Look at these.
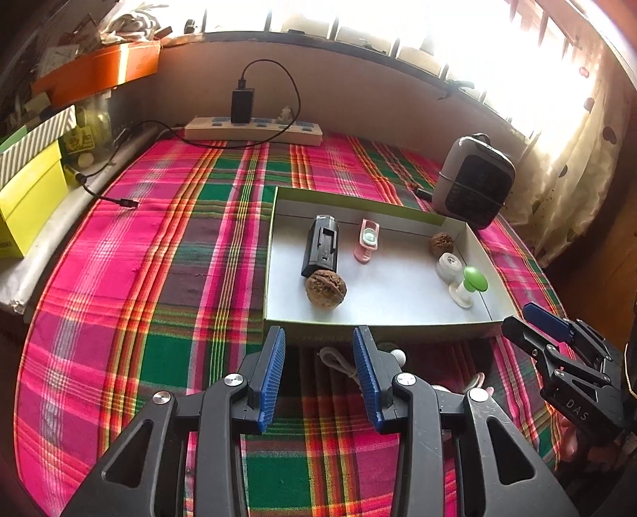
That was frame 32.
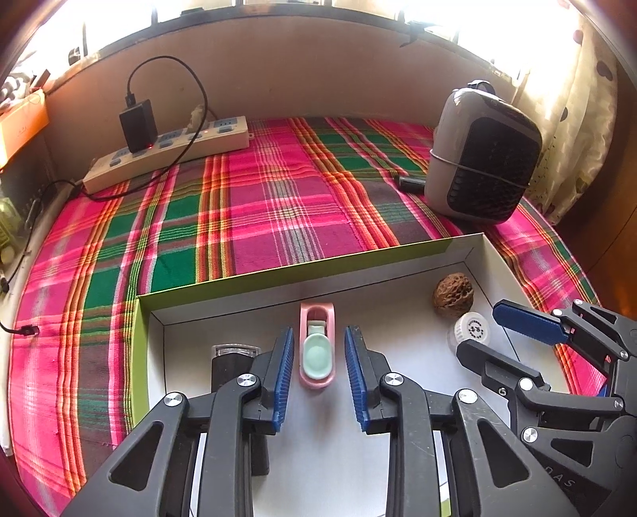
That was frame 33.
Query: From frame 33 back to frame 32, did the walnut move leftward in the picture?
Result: yes
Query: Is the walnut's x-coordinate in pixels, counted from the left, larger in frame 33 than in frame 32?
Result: yes
